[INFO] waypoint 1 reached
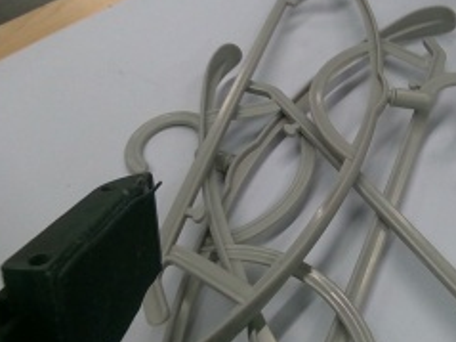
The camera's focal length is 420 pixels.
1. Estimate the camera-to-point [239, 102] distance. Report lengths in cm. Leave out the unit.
30.5
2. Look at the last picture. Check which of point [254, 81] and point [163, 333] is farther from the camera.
point [254, 81]
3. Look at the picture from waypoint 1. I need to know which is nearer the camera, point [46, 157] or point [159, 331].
point [159, 331]
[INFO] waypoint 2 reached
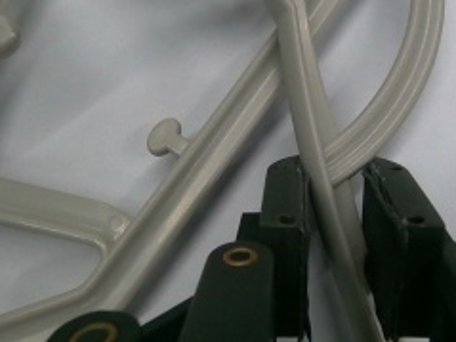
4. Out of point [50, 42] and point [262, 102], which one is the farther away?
point [50, 42]
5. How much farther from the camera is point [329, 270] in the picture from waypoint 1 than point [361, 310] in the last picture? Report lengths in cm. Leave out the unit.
14.3
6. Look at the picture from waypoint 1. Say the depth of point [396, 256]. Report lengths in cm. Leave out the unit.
22.5
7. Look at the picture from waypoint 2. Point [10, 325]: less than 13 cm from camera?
Yes
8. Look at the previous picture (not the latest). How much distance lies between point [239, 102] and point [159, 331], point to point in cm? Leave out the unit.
16.3
